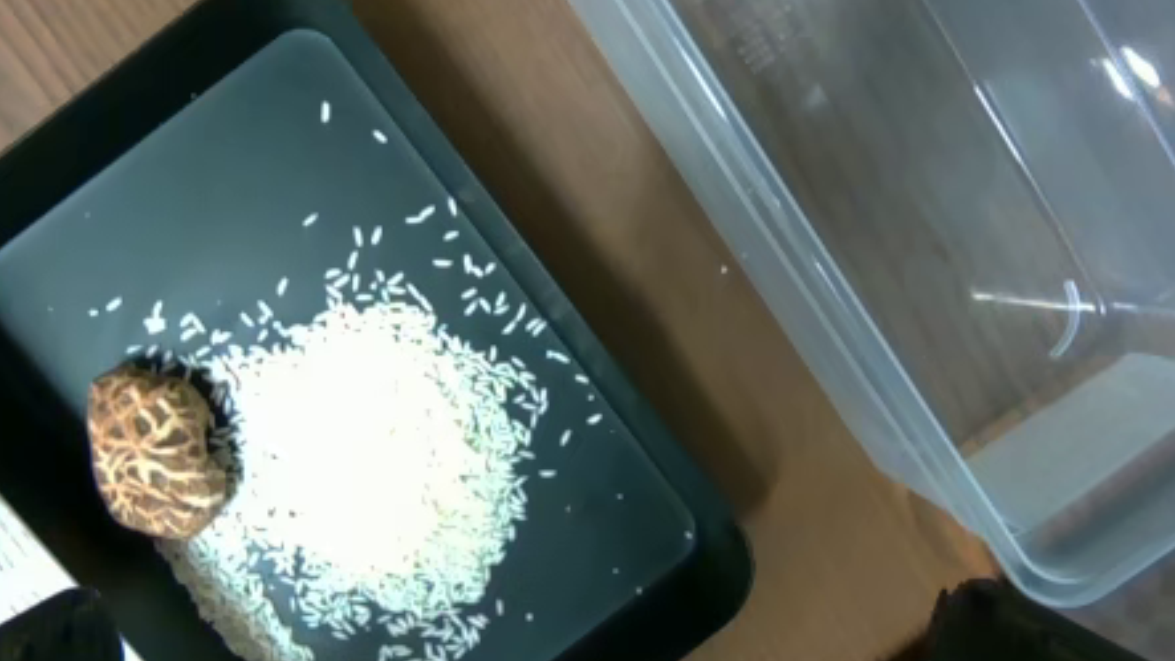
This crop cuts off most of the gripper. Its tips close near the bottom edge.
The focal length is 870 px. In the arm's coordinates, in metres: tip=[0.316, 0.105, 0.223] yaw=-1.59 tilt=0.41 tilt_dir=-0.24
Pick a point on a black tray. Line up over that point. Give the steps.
Black tray: pixel (136, 205)
Going straight down, the gripper lands at: (468, 381)
Gap right in the image ≈ -0.121 m
Gap up in the image ≈ 0.063 m
Image right, in the arm's axes = (cos(yaw), sin(yaw)) = (cos(-1.59), sin(-1.59)) = (-0.019, -1.000)
Image up, in the arm's axes = (-sin(yaw), cos(yaw)) = (1.000, -0.019)
Move = gap right × image right + gap up × image up = -0.121 × (-0.019, -1.000) + 0.063 × (1.000, -0.019) = (0.065, 0.120) m
New position = tip + move = (0.316, 0.105) + (0.065, 0.120) = (0.381, 0.225) m
Length of the move = √(0.065² + 0.120²) = 0.136 m
Already lined up (within 0.02 m)? 0.136 ≥ 0.02, so no
